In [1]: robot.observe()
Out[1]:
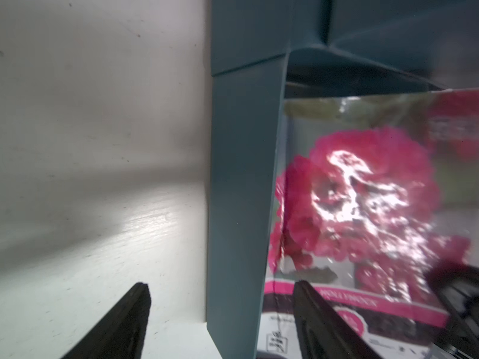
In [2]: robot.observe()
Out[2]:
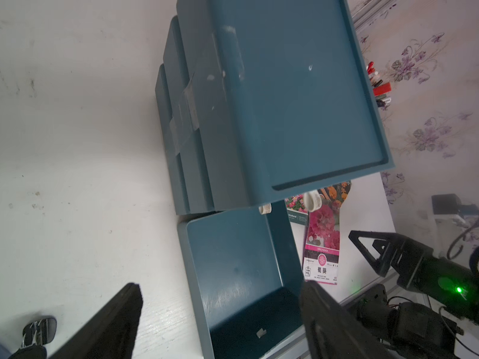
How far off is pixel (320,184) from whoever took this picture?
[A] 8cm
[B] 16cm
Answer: [B] 16cm
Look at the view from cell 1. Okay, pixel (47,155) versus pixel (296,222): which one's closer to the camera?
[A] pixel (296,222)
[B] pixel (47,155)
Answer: [B] pixel (47,155)
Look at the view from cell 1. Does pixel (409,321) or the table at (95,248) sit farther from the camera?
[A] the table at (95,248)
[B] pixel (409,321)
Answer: [B] pixel (409,321)
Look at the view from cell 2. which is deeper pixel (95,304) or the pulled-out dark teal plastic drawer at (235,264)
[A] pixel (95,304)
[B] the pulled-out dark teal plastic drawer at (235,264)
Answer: [B] the pulled-out dark teal plastic drawer at (235,264)
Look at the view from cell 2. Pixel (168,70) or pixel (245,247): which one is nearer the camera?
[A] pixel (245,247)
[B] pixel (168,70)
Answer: [B] pixel (168,70)
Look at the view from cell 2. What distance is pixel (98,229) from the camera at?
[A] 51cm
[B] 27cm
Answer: [B] 27cm
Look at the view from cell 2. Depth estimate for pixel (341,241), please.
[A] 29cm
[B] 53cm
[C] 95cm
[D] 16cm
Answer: [B] 53cm
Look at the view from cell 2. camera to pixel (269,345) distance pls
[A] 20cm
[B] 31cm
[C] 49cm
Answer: [B] 31cm
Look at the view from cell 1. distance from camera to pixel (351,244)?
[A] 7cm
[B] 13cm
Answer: [B] 13cm
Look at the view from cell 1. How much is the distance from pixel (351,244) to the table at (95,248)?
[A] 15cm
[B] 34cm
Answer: [A] 15cm
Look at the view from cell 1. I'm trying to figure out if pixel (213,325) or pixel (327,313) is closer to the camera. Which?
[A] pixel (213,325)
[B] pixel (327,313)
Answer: [B] pixel (327,313)
